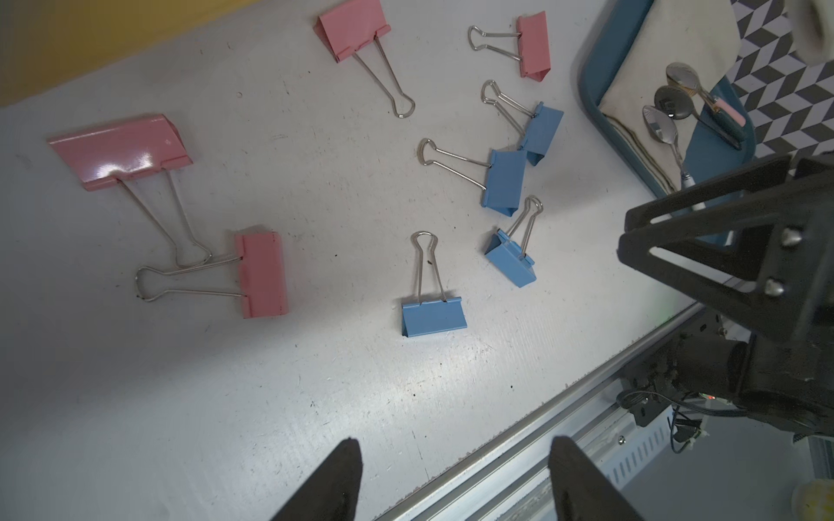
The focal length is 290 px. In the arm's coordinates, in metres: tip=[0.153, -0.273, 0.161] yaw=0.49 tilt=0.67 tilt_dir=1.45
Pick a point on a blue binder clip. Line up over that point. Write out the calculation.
Blue binder clip: at (433, 318)
Going straight down, the gripper lands at: (366, 360)
Offset right in the image ≈ 0.052 m
Offset up in the image ≈ 0.030 m
Image right, in the arm's axes = (cos(yaw), sin(yaw)) = (cos(0.49), sin(0.49)) = (0.882, 0.471)
Image up, in the arm's axes = (-sin(yaw), cos(yaw)) = (-0.471, 0.882)
Move = offset right · image right + offset up · image up = 0.052 · (0.882, 0.471) + 0.030 · (-0.471, 0.882) = (0.032, 0.051) m
New position = tip + move = (0.153, -0.273) + (0.032, 0.051) = (0.185, -0.222) m
Length of the move = √(0.032² + 0.051²) = 0.060 m
Lined up before moving (within 0.02 m)? 0.060 ≥ 0.02, so no
